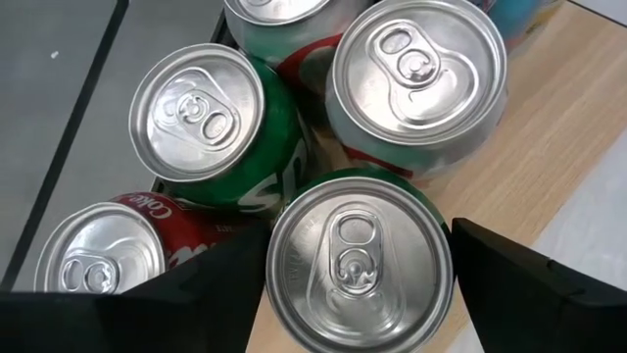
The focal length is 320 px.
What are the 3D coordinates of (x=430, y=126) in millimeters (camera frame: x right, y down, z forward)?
(35, -16, 97)

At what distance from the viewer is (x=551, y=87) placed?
0.205 m

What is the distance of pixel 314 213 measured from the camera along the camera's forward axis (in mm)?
98

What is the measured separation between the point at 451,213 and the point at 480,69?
0.126m

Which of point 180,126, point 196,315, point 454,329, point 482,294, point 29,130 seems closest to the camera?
point 196,315

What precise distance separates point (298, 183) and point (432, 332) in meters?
0.082

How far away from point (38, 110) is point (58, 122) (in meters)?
0.134

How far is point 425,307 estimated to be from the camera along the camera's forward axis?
88 mm

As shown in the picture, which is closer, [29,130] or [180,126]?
[180,126]

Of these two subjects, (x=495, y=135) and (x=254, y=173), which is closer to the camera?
(x=254, y=173)

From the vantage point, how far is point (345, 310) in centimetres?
9.3

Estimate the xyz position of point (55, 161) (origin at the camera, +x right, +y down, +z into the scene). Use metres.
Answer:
(-1.128, -0.080, 1.357)

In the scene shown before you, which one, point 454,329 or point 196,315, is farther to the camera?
point 454,329

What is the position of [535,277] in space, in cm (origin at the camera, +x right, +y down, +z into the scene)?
(4.6, 2.0, 6.6)

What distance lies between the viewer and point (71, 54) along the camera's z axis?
56.55 inches

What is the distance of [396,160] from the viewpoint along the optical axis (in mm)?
103

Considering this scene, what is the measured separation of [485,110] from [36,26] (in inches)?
82.77

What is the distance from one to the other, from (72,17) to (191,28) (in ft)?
2.119

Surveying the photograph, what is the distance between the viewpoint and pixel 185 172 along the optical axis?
11.0 centimetres

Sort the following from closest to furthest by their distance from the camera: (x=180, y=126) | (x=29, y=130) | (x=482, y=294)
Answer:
(x=482, y=294) < (x=180, y=126) < (x=29, y=130)

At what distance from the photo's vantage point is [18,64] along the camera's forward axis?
4.896ft

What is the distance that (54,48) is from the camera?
146.2 centimetres

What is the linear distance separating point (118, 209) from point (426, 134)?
0.108 metres
